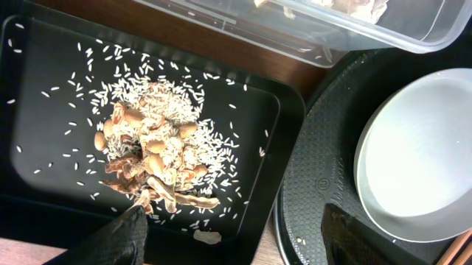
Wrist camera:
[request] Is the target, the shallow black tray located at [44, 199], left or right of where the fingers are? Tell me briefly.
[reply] left
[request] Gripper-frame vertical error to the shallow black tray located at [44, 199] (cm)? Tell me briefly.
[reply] It's 8.7 cm down in the gripper's frame.
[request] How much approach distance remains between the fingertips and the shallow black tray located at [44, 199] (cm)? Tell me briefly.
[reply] The shallow black tray located at [44, 199]: 10.8 cm.
